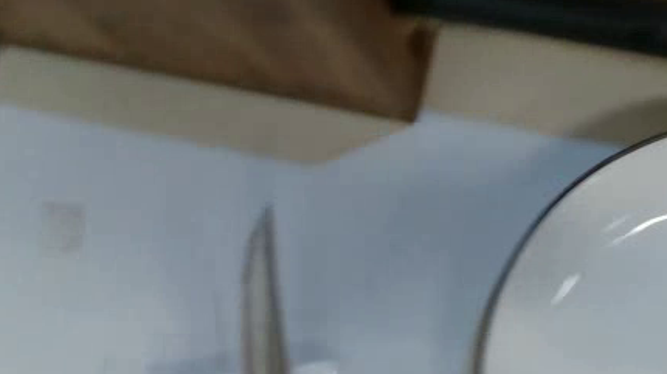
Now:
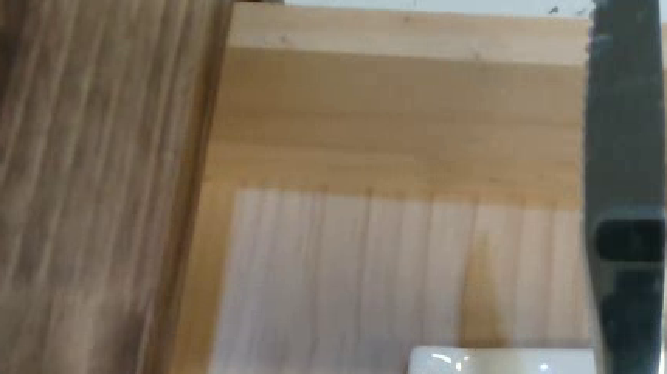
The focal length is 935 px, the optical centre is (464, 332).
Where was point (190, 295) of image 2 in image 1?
out of view
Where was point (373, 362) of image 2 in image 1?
out of view
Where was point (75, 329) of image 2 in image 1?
out of view
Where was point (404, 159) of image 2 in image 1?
out of view
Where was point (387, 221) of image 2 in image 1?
out of view
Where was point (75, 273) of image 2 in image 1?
out of view
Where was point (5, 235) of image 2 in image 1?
out of view
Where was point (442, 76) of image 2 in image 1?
out of view
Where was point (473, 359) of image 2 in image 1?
out of view
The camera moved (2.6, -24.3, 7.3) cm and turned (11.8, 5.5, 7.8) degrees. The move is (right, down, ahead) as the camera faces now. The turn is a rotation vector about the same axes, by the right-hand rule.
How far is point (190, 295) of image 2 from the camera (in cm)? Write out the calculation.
Same point in image 1: out of view, so can't triangulate
Depth ≈ 34.9 cm
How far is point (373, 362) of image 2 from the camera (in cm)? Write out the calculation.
Same point in image 1: out of view, so can't triangulate
Depth ≈ 33.7 cm
